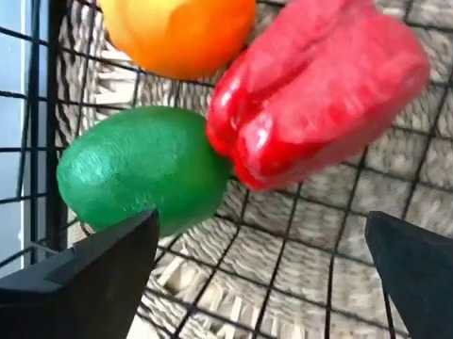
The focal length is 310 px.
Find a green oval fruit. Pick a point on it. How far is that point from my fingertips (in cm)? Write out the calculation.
Where the fingertips would meet: pixel (269, 224), depth ~ 11.0 cm
Green oval fruit: pixel (141, 169), depth ~ 13.1 cm
Forward = object depth - fingertip depth = 13.1 - 11.0 = 2.1 cm
Right of the fingertips ~ -5.3 cm
Down from the fingertips ~ -2.0 cm
Distance = sqrt(forward**2 + right**2 + down**2) = sqrt(2.1**2 + (-5.3)**2 + (-2.0)**2) = 6.0 cm
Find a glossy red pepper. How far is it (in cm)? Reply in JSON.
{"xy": [315, 89], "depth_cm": 10.6}
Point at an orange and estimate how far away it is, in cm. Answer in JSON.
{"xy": [178, 33], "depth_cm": 12.2}
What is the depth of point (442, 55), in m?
0.148
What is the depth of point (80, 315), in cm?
6.2
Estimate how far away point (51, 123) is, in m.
0.205
